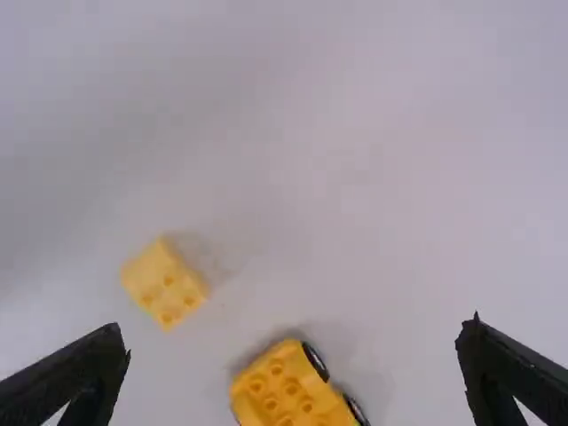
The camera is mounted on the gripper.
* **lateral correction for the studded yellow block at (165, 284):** left by 7.3 cm
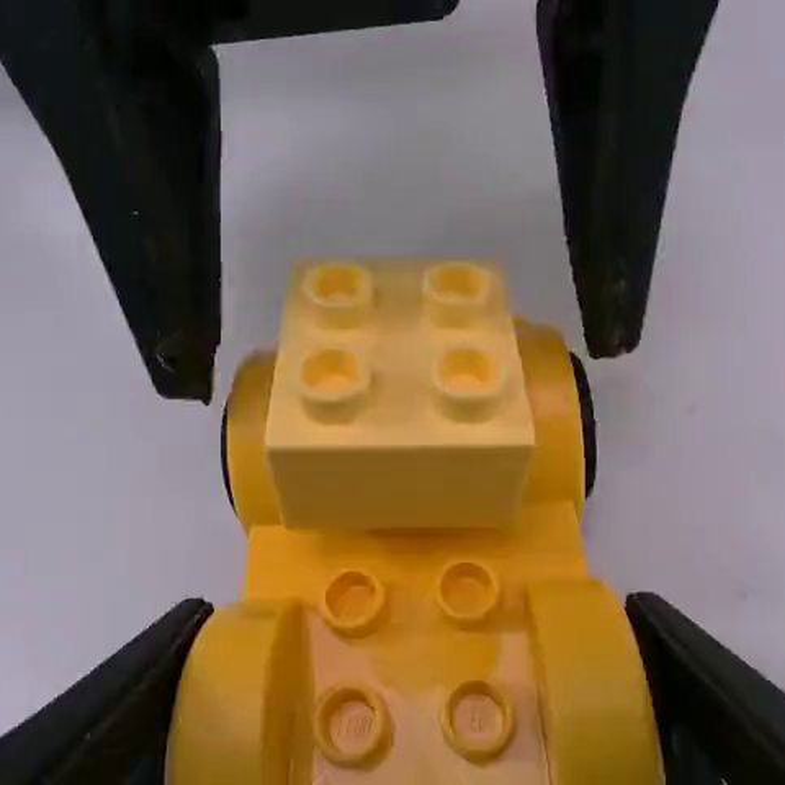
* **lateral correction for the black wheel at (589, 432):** right by 2.8 cm
